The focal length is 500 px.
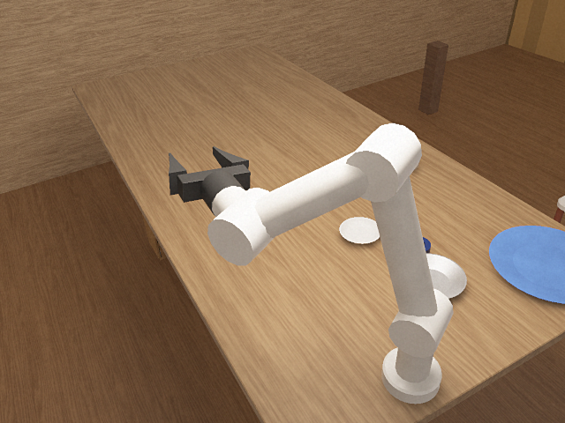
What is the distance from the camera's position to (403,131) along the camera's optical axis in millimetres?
724

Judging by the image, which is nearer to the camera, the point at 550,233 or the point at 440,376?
the point at 440,376

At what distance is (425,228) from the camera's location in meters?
1.32

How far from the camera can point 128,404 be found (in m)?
1.89

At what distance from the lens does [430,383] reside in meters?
0.92

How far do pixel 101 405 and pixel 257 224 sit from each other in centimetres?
150.8

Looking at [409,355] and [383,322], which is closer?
[409,355]

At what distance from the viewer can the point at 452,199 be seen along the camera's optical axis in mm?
1422

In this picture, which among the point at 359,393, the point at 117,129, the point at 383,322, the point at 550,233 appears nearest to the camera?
the point at 359,393

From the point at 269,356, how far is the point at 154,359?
46.29 inches

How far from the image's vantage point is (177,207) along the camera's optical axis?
4.730 feet

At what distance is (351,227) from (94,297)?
4.915 feet

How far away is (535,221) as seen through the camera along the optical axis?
4.363 feet

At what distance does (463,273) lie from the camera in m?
1.15

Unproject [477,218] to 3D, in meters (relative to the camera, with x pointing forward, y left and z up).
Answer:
(1.351, -0.521, -0.018)

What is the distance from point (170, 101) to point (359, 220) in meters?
1.05

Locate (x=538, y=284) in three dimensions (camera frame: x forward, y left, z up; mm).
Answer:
(1145, -580, -165)
